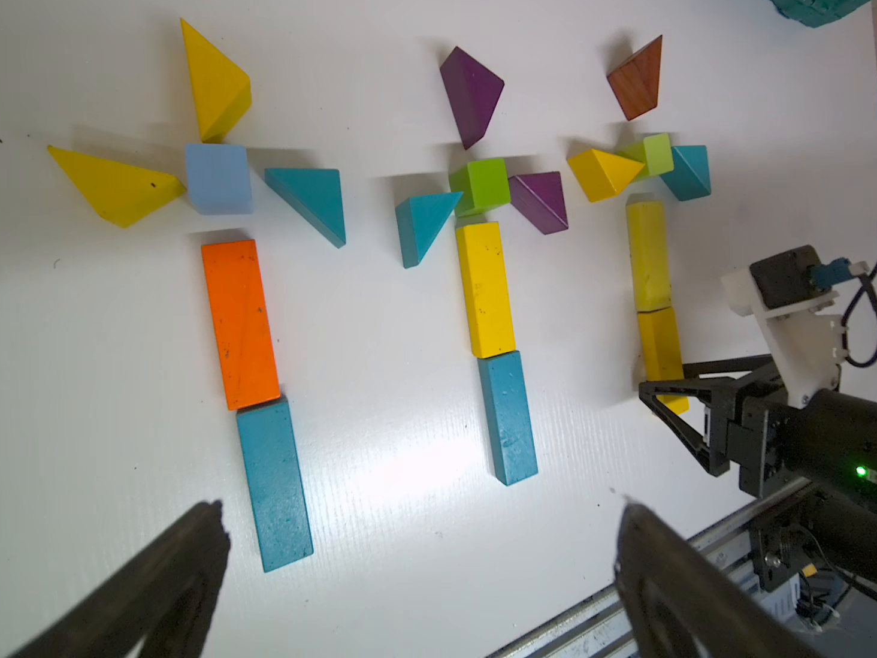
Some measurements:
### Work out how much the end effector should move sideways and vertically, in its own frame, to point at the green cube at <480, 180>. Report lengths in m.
0.040 m to the right, 0.032 m up

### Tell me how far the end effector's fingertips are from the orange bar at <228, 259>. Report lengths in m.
approximately 0.186 m

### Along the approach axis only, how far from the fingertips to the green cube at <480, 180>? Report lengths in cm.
approximately 21.2 cm

